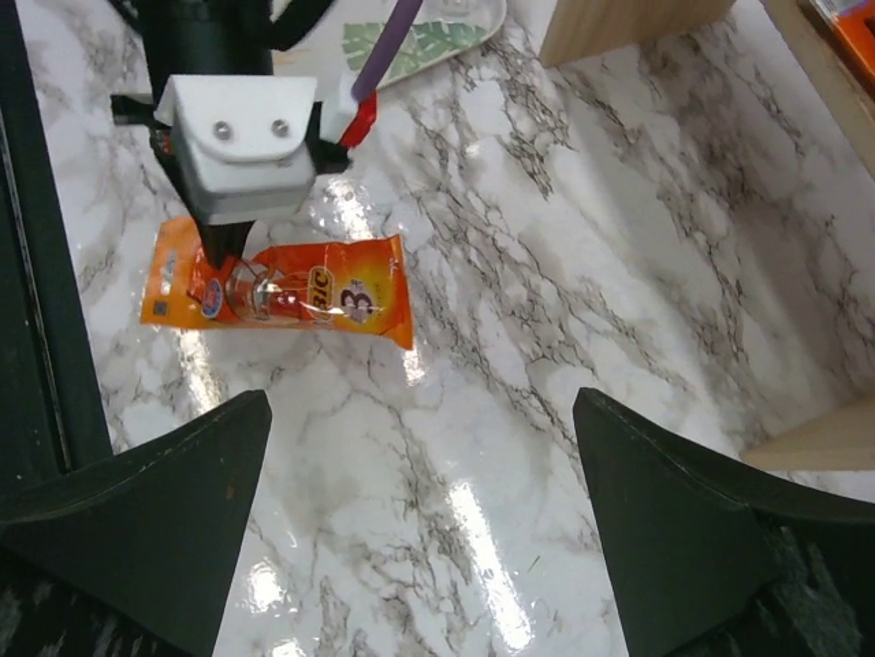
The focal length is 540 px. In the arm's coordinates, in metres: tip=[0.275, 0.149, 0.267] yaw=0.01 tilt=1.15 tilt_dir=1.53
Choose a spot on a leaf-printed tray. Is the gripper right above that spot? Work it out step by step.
Leaf-printed tray: at (338, 47)
Going straight down, the gripper lands at: (399, 454)
Gap right in the image ~ -0.057 m
Gap up in the image ~ 0.350 m
Image right, in the arm's axes = (cos(yaw), sin(yaw)) = (cos(0.01), sin(0.01)) = (1.000, 0.010)
Image up, in the arm's axes = (-sin(yaw), cos(yaw)) = (-0.010, 1.000)
Move = gap right * image right + gap up * image up = -0.057 * (1.000, 0.010) + 0.350 * (-0.010, 1.000) = (-0.060, 0.349) m
Goal = tip + move = (0.275, 0.149) + (-0.060, 0.349) = (0.215, 0.498) m
Distance to move = sqrt((-0.060)**2 + 0.349**2) = 0.354 m
Lined up (within 0.02 m)? 0.354 >= 0.02, so no
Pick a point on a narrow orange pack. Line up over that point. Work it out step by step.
Narrow orange pack: at (332, 286)
Going straight down, the gripper lands at: (399, 454)
Gap right in the image ~ -0.042 m
Gap up in the image ~ 0.094 m
Image right, in the arm's axes = (cos(yaw), sin(yaw)) = (cos(0.01), sin(0.01)) = (1.000, 0.010)
Image up, in the arm's axes = (-sin(yaw), cos(yaw)) = (-0.010, 1.000)
Move = gap right * image right + gap up * image up = -0.042 * (1.000, 0.010) + 0.094 * (-0.010, 1.000) = (-0.043, 0.094) m
Goal = tip + move = (0.275, 0.149) + (-0.043, 0.094) = (0.232, 0.243) m
Distance to move = sqrt((-0.043)**2 + 0.094**2) = 0.103 m
Lined up already (within 0.02 m)? 0.103 >= 0.02, so no
